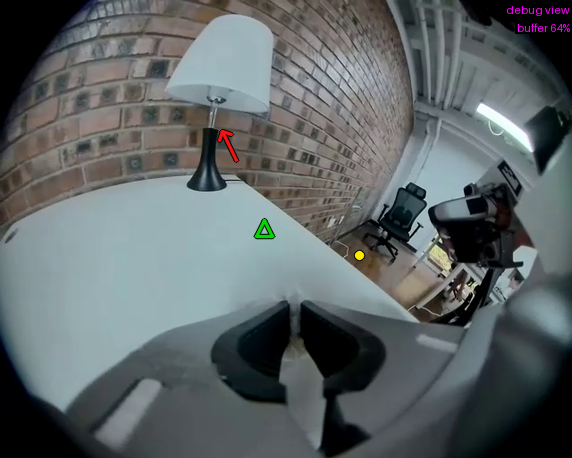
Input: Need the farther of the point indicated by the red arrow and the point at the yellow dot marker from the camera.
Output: It's the point at the yellow dot marker.
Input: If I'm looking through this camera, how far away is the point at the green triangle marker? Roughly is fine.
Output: The point at the green triangle marker sits about 9 inches away.
